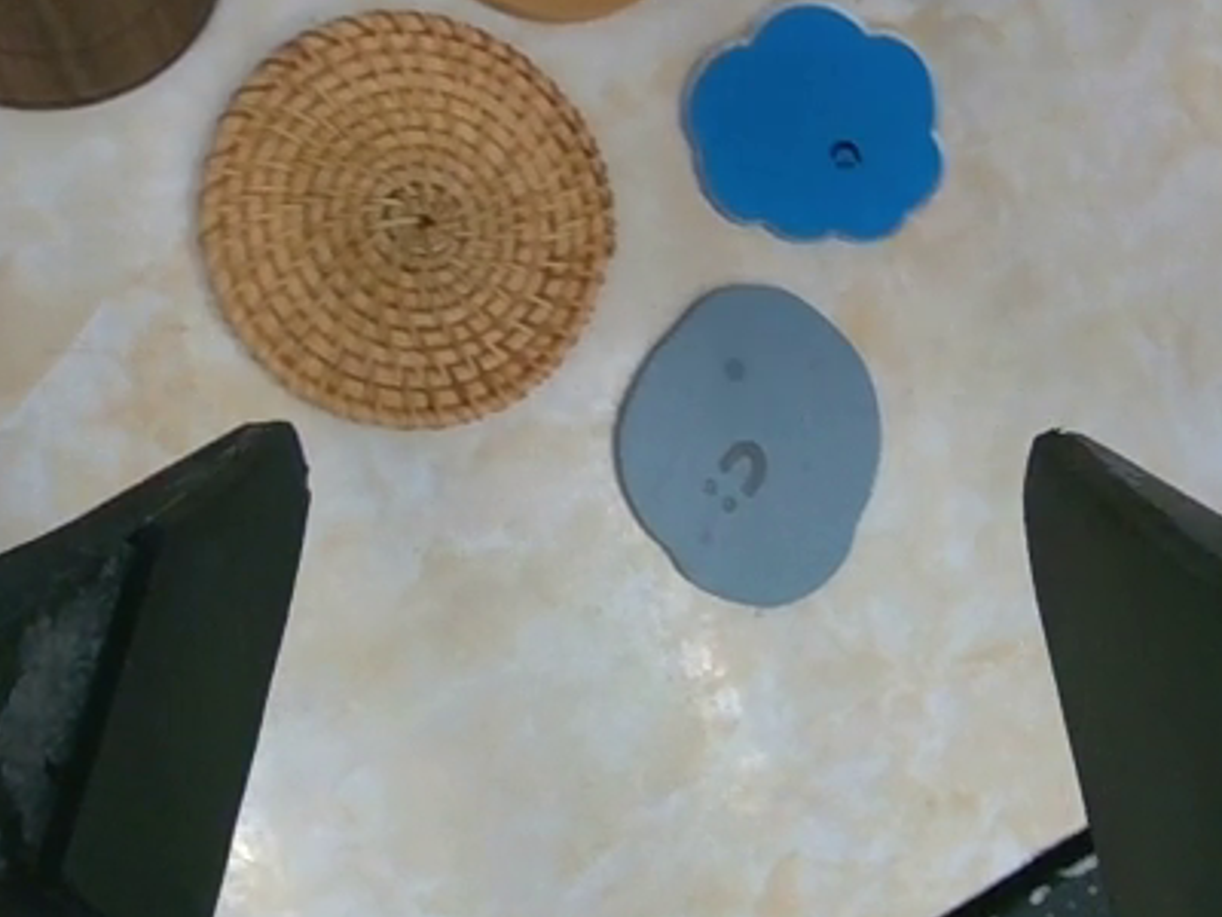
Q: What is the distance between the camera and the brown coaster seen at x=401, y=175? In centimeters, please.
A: ~33.9 cm
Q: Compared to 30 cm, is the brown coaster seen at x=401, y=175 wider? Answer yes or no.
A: no
